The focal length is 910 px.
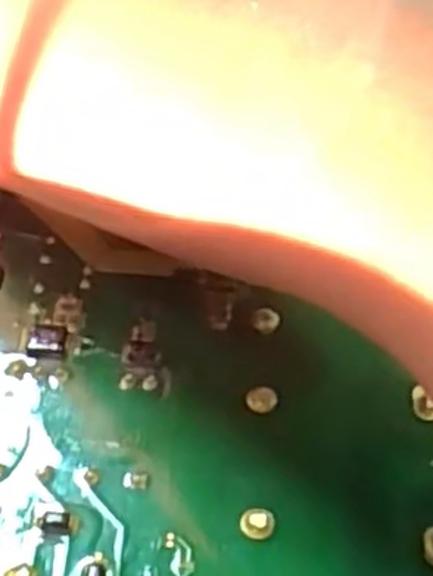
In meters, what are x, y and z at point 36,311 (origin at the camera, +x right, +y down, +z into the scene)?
(-0.034, 0.005, 0.171)

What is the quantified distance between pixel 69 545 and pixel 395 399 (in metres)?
0.06

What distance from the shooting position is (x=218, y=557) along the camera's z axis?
14.1 centimetres

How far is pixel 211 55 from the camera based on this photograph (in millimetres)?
133

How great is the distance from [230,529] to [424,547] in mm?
32

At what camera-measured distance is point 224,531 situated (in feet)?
0.47

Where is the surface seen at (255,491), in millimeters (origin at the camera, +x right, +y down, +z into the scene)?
(6, 34, 148)

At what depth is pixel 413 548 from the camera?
5.71 inches

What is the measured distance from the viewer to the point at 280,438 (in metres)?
0.16

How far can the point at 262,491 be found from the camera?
148 millimetres

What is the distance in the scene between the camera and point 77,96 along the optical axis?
0.521ft

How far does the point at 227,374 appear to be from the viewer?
16.5cm

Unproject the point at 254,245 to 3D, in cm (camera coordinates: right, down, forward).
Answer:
(0.5, -0.5, 12.0)

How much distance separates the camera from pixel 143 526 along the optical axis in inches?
5.66
